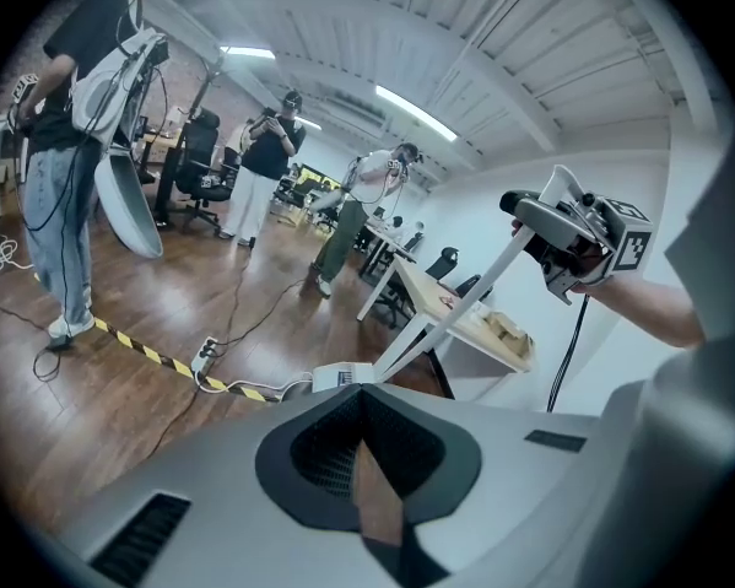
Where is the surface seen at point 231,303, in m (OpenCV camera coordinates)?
(-0.928, 0.074, 1.092)

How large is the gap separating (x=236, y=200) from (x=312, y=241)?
1.74 m

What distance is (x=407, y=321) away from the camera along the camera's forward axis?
2.55 meters

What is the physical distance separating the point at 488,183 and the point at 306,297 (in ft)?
10.43

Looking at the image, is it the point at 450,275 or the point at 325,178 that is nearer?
the point at 450,275

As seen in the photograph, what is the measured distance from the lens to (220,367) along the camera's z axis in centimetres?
73.8

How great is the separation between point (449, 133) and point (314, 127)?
13.921ft

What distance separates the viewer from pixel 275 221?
9.970 feet

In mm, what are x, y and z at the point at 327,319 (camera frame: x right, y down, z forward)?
(-355, 228, 1594)

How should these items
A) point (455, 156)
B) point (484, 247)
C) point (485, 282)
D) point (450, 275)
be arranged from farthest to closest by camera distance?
point (455, 156)
point (450, 275)
point (484, 247)
point (485, 282)

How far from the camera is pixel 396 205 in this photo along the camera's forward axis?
17.580ft

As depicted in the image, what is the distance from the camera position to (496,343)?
3.204ft

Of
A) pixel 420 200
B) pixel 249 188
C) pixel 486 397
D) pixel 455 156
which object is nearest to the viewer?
pixel 486 397

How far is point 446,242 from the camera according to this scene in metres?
2.99

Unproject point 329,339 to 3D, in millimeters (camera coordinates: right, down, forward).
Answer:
(-294, 354, 1400)

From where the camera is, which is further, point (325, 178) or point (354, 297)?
point (325, 178)

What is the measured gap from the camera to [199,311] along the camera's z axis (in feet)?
2.90

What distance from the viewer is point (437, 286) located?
137.0cm

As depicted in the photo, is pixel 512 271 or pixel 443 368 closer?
pixel 512 271

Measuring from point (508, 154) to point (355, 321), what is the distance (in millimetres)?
3452

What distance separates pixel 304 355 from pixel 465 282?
1.59m

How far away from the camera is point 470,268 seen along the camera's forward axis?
2106 millimetres

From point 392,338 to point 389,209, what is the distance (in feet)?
16.04
